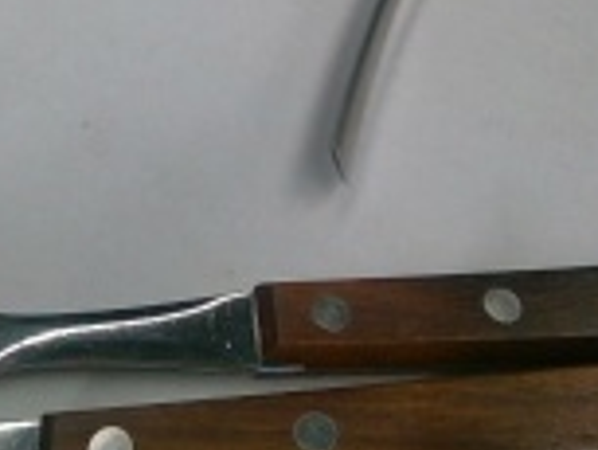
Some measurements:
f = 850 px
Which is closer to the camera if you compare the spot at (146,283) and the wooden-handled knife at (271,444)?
the wooden-handled knife at (271,444)

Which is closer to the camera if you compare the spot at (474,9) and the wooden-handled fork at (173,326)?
the wooden-handled fork at (173,326)

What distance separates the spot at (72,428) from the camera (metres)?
about 0.114 metres

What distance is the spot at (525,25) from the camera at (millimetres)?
about 185 millimetres

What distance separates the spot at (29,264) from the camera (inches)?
about 5.4 inches

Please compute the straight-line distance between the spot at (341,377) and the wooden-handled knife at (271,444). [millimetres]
about 19 millimetres

